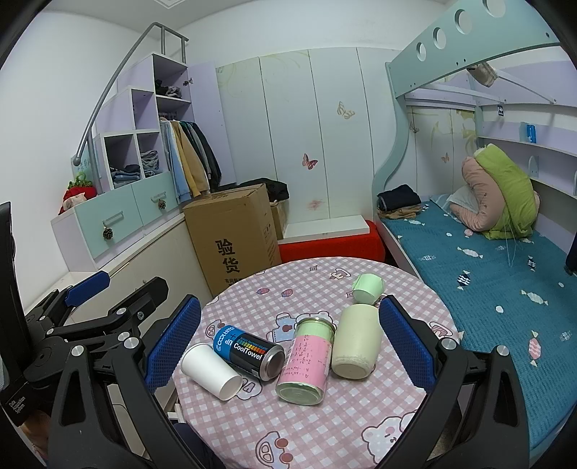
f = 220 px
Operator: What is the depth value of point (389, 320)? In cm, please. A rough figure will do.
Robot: 9 cm
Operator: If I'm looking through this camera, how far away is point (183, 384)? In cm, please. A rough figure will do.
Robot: 30 cm
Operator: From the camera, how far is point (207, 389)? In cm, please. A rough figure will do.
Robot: 27 cm
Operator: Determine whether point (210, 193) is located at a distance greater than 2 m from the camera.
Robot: no
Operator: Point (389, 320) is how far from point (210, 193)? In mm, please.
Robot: 1592 mm
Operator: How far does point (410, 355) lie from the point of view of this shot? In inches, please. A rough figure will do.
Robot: 3 in
